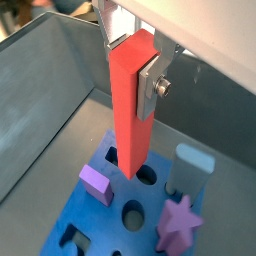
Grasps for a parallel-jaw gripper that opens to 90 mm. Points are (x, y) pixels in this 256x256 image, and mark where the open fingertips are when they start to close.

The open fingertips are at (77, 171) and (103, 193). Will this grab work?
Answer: No

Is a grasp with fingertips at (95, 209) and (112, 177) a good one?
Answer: Yes

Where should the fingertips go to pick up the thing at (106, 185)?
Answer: [[78, 183], [116, 194]]

